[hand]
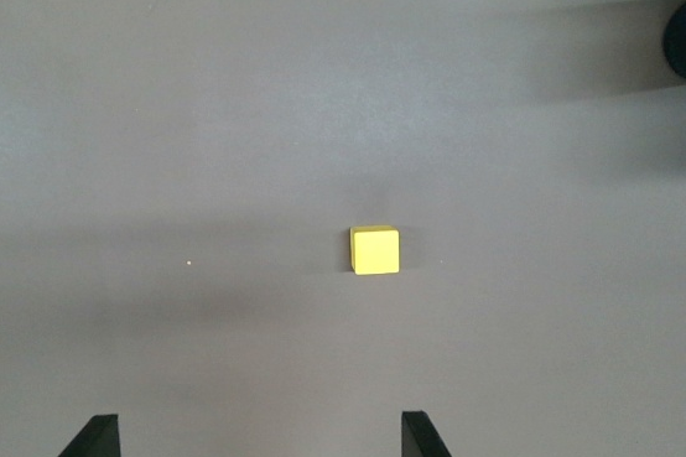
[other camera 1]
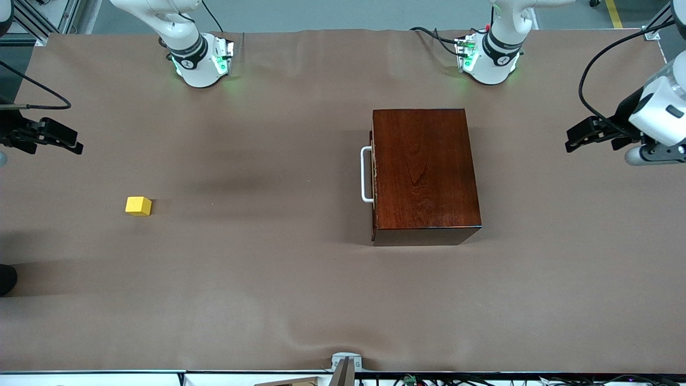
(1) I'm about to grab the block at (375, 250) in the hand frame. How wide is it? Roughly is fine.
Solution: Somewhere near 55 millimeters.
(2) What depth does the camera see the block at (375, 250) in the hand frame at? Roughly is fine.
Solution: Somewhere near 538 millimeters.
